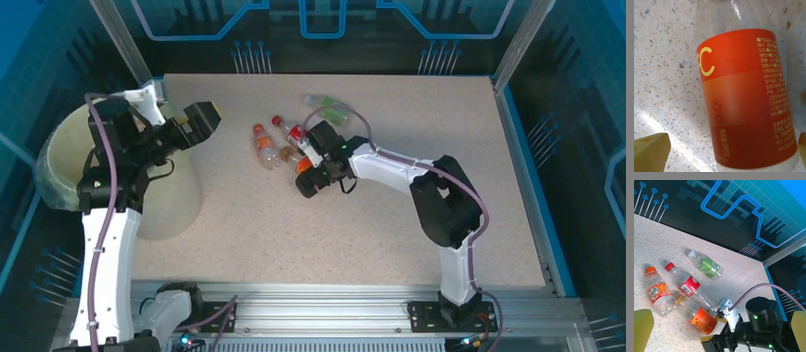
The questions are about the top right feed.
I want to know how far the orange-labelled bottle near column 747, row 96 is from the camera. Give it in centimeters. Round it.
7 centimeters
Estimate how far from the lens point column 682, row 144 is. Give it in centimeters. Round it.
14 centimeters
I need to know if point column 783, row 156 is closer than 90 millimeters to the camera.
yes
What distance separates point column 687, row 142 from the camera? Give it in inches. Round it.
5 inches
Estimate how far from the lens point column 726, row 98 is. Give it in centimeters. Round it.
8 centimeters
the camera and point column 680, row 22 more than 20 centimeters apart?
no
